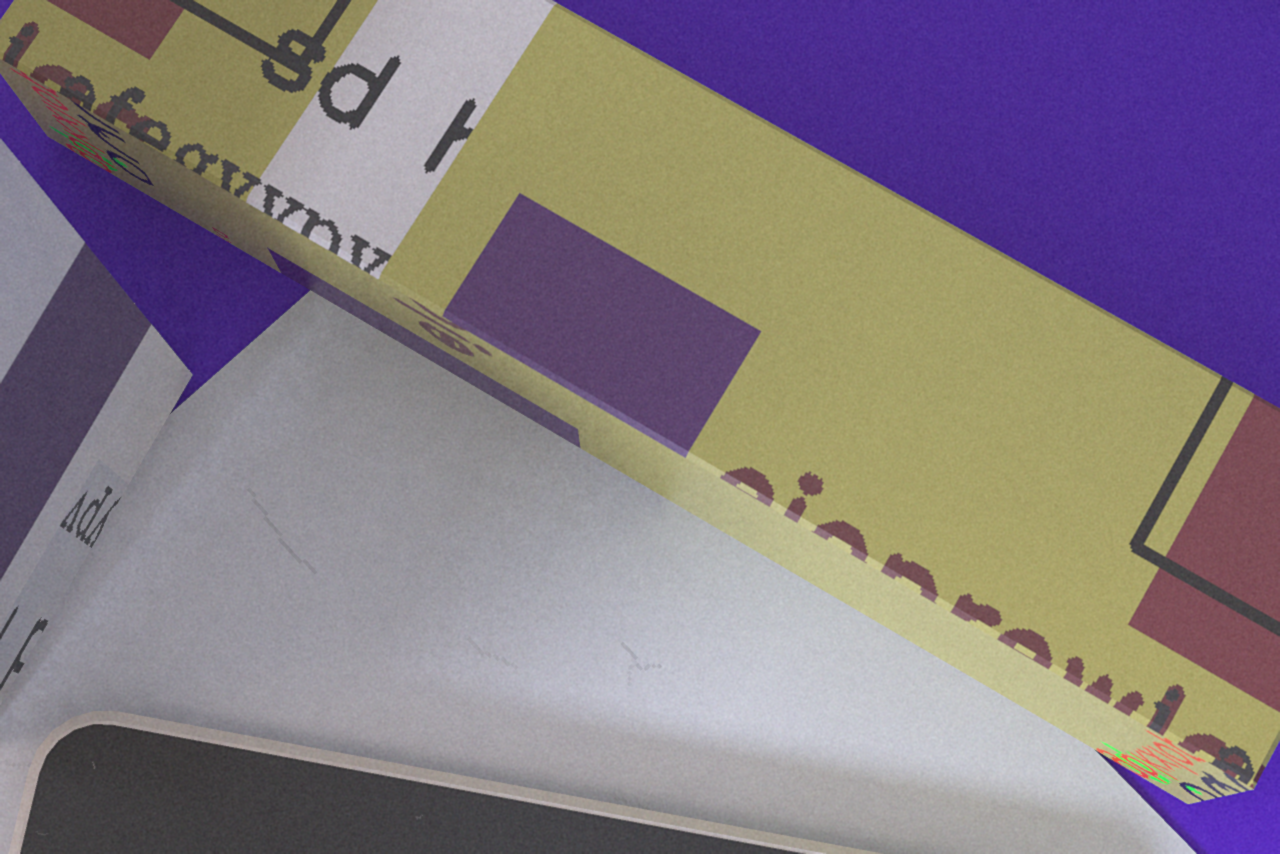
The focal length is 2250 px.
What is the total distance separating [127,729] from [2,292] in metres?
0.08

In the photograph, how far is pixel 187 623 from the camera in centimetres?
32.4

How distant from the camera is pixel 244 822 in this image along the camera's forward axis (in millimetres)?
310

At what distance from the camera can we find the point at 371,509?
32.8 cm

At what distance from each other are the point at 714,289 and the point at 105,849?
0.11 m

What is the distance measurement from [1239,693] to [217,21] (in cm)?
16.1

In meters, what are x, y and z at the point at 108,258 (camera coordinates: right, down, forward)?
(-0.079, -0.025, 0.337)

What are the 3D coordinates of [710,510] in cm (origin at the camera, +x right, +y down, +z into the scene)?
(1.0, 1.2, 31.7)

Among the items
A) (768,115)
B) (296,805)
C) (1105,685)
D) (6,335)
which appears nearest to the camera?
(6,335)

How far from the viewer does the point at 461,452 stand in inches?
12.97

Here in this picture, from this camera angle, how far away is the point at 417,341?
32.4 centimetres

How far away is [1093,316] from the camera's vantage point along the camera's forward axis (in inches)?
11.67

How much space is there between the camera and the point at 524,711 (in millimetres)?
321

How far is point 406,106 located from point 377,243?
0.064 feet

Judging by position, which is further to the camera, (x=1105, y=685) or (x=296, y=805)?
(x=296, y=805)

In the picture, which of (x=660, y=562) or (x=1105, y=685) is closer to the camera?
(x=1105, y=685)

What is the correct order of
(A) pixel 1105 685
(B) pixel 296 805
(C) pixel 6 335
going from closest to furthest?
(C) pixel 6 335, (A) pixel 1105 685, (B) pixel 296 805

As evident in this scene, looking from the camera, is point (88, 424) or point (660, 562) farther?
point (660, 562)

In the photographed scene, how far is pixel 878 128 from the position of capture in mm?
341

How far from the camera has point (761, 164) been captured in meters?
0.30

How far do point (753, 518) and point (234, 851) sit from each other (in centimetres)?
8.4

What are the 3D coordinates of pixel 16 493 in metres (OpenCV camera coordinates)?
(-0.079, 0.008, 0.286)

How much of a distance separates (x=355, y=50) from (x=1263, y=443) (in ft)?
0.43
